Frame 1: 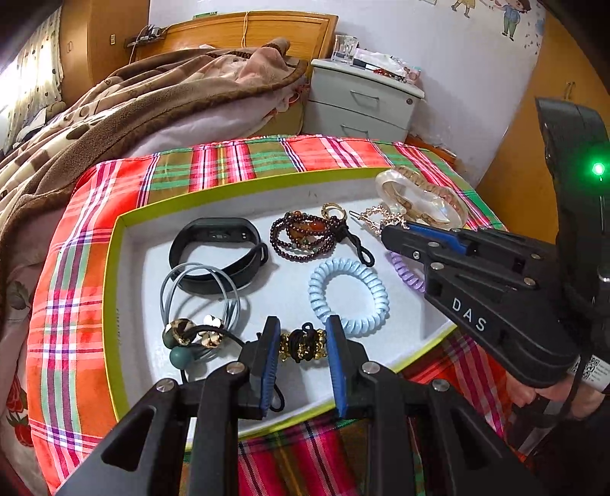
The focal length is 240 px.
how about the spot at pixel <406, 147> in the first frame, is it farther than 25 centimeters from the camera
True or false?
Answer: true
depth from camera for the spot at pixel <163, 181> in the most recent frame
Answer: 19.3 centimeters
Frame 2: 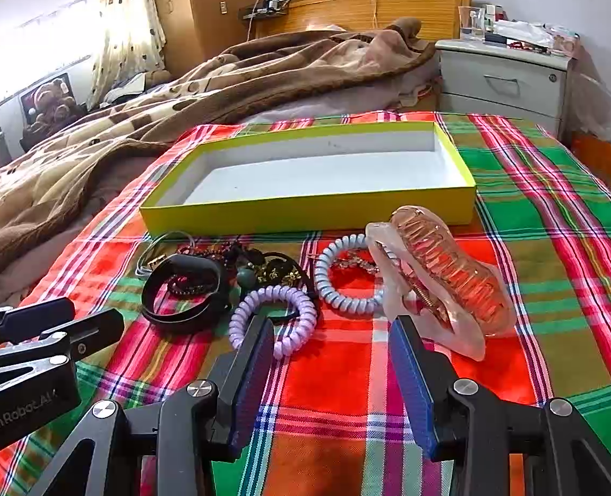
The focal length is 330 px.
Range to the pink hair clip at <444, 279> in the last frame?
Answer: 14.1 centimeters
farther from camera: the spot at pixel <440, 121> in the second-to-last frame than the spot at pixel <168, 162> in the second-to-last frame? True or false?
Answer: true
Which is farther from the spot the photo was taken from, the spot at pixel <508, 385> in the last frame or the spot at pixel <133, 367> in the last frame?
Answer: the spot at pixel <133, 367> in the last frame
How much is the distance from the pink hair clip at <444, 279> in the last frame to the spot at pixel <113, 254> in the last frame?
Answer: 27.2 centimeters
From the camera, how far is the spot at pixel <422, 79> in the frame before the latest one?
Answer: 78.7 centimeters
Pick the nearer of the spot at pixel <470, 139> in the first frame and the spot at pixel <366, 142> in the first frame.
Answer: the spot at pixel <366, 142> in the first frame
